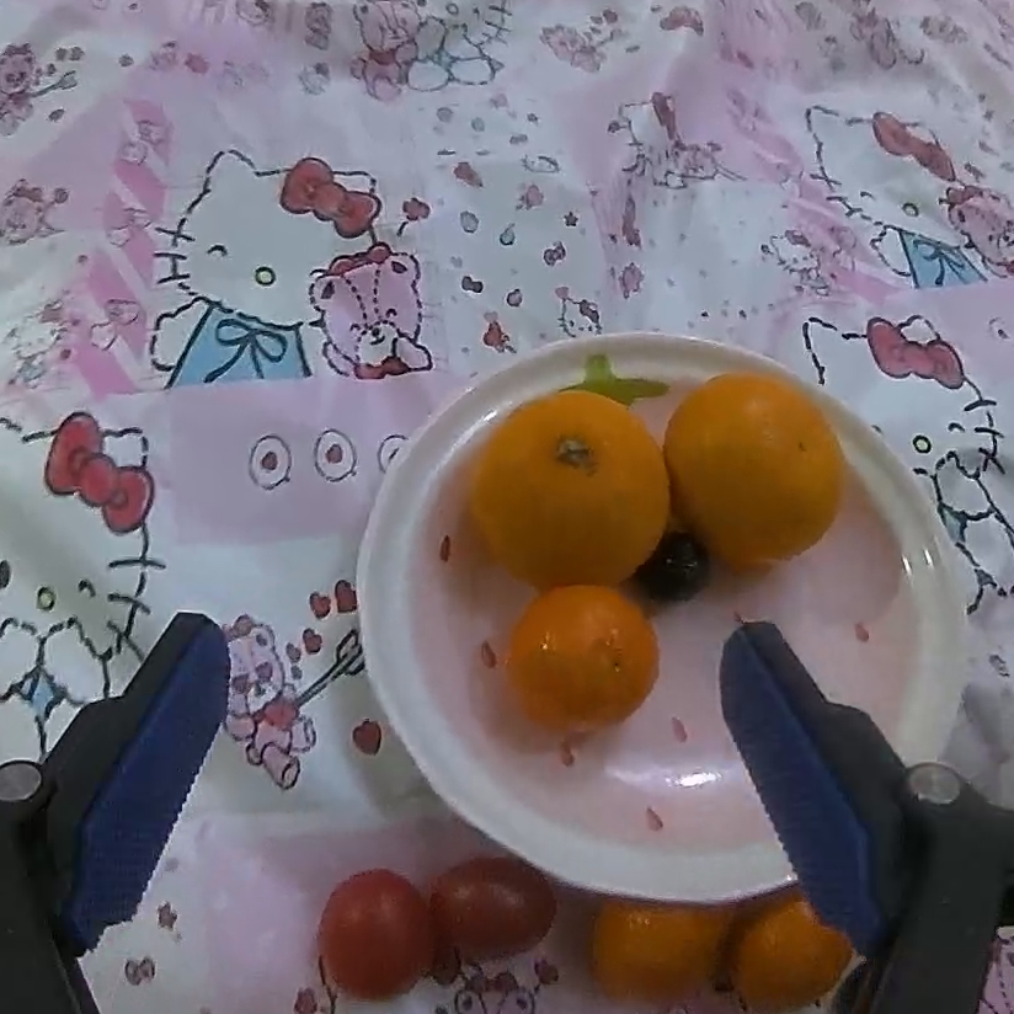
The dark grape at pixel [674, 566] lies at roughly 23.3 cm from the camera.
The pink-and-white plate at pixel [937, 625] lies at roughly 21.2 cm from the camera.
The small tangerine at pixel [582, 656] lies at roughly 19.5 cm from the camera.
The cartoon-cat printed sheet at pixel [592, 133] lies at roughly 33.8 cm from the camera.
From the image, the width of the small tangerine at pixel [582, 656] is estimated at 4.3 cm.
